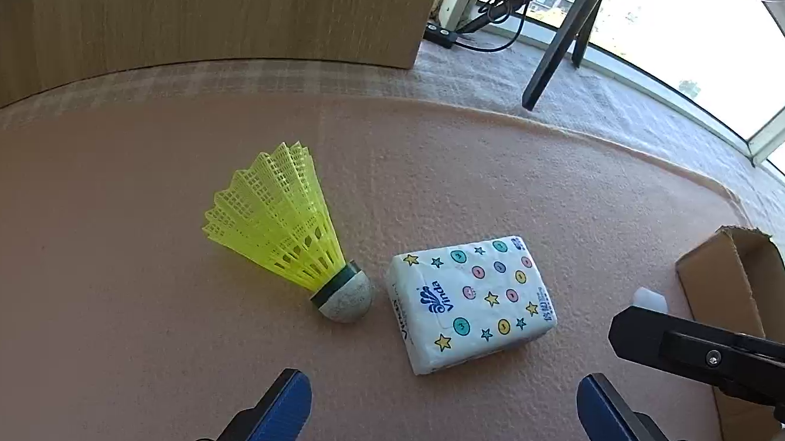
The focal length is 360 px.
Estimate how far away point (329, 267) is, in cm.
15.0
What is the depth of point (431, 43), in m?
0.317
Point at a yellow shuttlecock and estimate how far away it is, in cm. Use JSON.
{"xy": [272, 216], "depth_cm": 13.4}
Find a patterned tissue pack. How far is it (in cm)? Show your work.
Position in the image: (464, 301)
Edges: (453, 245), (487, 354)
Apparent span = √((487 - 453)² + (354 - 245)²) = 114 px
Real span ≈ 5.3 cm
Distance = focal length · real span / apparent span = 360 · 5.3 / 114 = 16.7 cm
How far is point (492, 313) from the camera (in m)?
0.163
